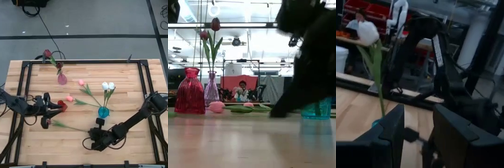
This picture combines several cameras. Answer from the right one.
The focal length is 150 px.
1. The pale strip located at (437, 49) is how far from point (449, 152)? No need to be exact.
~0.4 m.
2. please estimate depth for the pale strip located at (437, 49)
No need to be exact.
~0.4 m.
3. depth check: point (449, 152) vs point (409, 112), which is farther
Point (409, 112).
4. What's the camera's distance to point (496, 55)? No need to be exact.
~5.0 m.
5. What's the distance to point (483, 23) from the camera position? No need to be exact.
~4.3 m.
